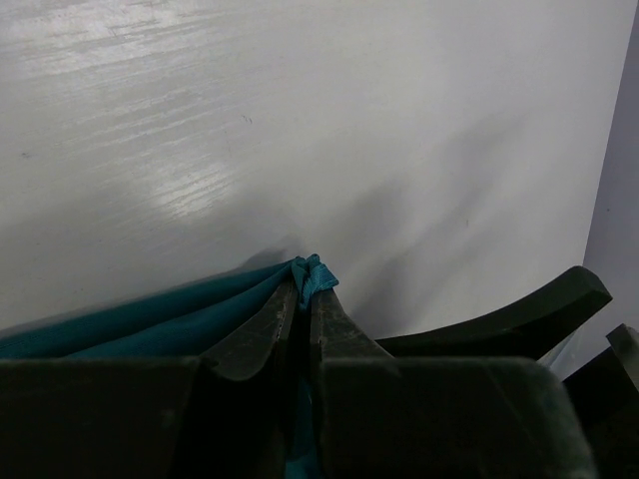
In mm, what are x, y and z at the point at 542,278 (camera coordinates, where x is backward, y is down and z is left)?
(-412, 36, -234)

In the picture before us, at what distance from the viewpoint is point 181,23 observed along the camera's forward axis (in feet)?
0.35

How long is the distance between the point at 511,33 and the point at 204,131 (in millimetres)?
199

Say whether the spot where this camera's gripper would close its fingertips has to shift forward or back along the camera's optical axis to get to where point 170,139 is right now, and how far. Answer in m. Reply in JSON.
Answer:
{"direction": "back", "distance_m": 0.034}

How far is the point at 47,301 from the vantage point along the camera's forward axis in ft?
0.35

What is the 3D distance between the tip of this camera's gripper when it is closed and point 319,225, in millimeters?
31

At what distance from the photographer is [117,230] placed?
0.11 m

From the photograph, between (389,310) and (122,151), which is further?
(389,310)

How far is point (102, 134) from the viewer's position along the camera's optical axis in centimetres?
10.3

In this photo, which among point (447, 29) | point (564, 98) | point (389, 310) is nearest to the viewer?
point (447, 29)

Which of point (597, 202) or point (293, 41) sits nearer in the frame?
point (293, 41)

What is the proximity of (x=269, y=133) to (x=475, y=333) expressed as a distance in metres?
0.12

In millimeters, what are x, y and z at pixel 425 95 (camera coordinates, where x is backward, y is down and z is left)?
(-189, -73, -50)

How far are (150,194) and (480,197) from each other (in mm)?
212

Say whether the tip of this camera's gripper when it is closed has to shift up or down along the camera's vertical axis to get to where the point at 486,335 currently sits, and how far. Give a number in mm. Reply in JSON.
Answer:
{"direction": "down", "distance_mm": 24}

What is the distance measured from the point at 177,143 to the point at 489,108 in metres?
0.19

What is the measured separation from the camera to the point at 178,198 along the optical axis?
12.2cm

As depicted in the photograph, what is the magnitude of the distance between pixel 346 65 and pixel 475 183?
0.14 meters

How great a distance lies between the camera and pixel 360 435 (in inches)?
1.16

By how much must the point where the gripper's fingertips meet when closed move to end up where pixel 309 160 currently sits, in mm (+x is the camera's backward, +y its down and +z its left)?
(-3, -49, -1)

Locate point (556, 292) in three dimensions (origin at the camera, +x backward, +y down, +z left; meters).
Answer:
(-0.169, 0.021, -0.102)

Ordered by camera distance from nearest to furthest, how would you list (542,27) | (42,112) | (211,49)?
1. (42,112)
2. (211,49)
3. (542,27)

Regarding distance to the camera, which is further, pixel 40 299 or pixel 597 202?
pixel 597 202

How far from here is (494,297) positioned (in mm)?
333

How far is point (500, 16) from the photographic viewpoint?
8.33 inches

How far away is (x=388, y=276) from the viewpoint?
0.702ft

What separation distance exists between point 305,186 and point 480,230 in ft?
0.55
